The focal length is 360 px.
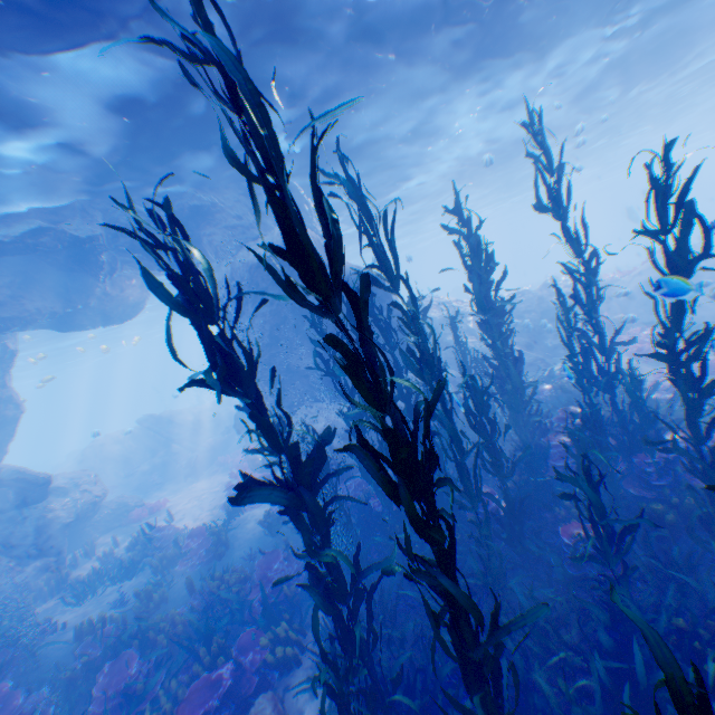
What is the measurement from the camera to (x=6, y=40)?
6.36 meters

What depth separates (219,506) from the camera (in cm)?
1552

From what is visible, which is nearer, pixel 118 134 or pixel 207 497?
pixel 118 134

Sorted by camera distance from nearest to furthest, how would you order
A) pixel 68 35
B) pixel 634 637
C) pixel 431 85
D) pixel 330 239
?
1. pixel 330 239
2. pixel 634 637
3. pixel 68 35
4. pixel 431 85

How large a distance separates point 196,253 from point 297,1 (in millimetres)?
7679

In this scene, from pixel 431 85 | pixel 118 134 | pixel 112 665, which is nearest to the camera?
pixel 112 665

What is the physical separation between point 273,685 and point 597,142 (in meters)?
39.8

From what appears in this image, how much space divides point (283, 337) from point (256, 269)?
2.82 metres

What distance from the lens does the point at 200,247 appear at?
1465 cm

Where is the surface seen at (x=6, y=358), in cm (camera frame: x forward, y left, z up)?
(1631, 1603, -3)

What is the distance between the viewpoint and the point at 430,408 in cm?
252

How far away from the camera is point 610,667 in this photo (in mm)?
4867

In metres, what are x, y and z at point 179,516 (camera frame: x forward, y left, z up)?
(16.53, 8.24, -7.36)

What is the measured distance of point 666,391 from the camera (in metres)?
12.0

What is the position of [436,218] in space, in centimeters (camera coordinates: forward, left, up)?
(3925, -865, 1527)

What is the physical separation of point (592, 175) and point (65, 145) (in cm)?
5874

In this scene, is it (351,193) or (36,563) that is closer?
(351,193)

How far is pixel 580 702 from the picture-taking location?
15.4ft

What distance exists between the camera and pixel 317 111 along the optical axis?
38.5 feet

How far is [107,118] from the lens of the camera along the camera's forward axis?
8.96 meters

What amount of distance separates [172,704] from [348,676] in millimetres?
5197

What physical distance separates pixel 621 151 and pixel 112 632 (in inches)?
2083
